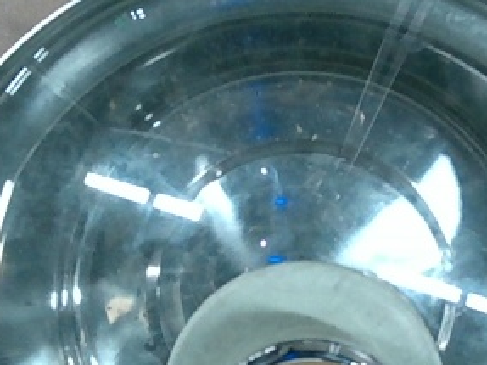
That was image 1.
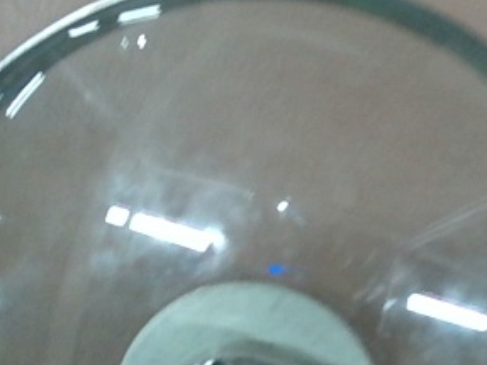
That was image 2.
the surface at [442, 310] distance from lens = 19.8 cm
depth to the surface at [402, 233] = 19.9 cm
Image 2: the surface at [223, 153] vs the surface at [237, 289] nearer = the surface at [237, 289]
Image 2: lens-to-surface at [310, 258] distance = 20.2 cm
